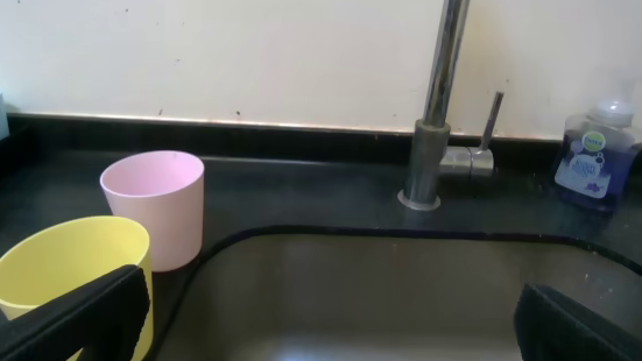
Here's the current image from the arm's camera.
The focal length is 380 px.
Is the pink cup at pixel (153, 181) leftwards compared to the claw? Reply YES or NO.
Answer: YES.
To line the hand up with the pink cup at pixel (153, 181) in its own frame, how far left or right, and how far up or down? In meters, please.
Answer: Left by 0.162 m; down by 0.099 m.
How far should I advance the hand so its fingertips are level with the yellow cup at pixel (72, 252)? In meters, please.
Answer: 0.115 m.
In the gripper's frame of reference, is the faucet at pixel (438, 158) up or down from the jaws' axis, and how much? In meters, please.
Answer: Down by 0.114 m.
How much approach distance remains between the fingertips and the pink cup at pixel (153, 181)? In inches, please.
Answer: 8.5 in.
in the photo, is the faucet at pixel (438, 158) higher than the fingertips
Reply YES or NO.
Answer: YES.
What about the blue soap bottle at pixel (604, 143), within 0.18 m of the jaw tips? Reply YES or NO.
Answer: NO.
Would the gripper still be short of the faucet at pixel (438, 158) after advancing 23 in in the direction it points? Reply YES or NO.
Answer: NO.
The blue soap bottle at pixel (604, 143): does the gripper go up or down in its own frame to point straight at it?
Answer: Down.
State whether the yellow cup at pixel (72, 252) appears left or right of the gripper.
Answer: Left.
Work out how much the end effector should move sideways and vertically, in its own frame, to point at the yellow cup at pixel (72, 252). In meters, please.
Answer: Left by 0.170 m; down by 0.092 m.
